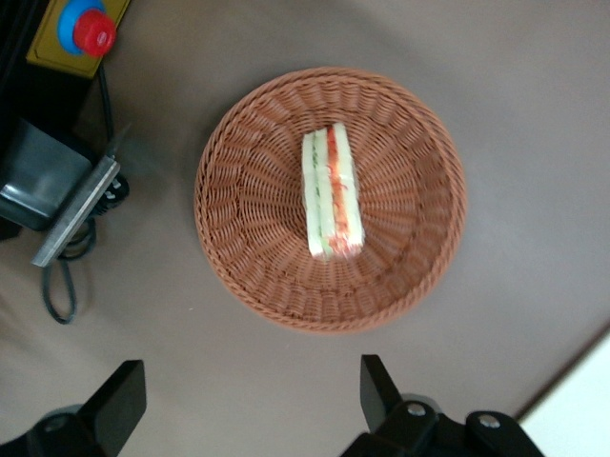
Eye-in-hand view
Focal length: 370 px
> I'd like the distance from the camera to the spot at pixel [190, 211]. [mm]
467 millimeters
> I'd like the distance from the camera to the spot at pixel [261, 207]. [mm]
449 millimeters
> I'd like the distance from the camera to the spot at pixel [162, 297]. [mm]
497 millimeters
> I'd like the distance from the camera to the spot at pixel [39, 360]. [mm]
531 millimeters
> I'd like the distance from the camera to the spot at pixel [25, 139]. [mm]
362 millimeters
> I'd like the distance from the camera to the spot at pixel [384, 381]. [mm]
125 millimeters
